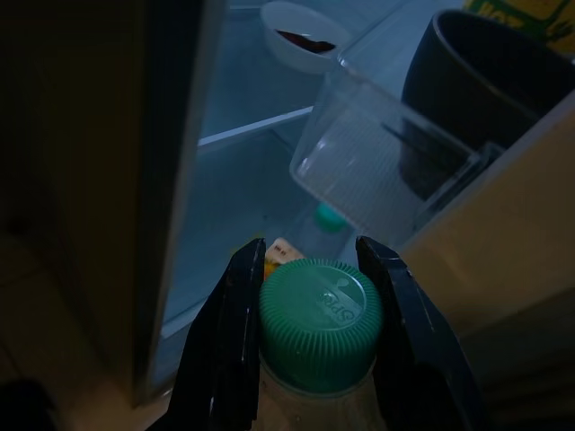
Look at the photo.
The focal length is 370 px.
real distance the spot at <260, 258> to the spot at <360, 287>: 2.8 centimetres.
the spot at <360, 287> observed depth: 8.1 centimetres.
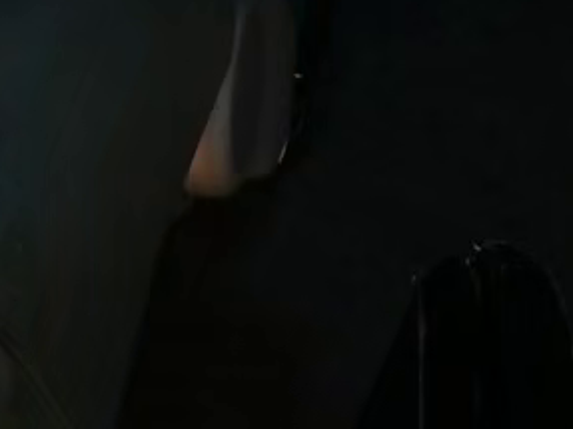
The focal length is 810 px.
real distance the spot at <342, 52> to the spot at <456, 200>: 15.5 centimetres.
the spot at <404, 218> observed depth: 66.8 centimetres.
